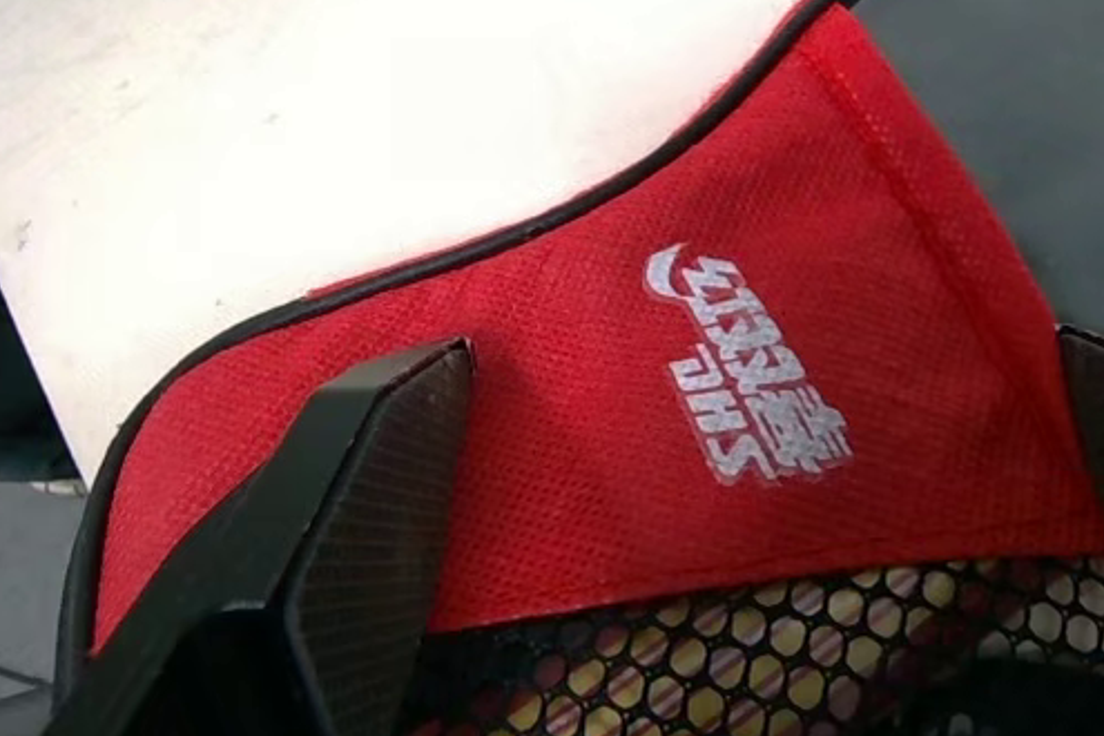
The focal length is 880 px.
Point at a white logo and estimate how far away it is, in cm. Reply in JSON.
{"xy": [757, 415], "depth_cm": 9.9}
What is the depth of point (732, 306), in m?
0.10
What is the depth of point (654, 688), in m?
0.10
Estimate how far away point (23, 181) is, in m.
0.15
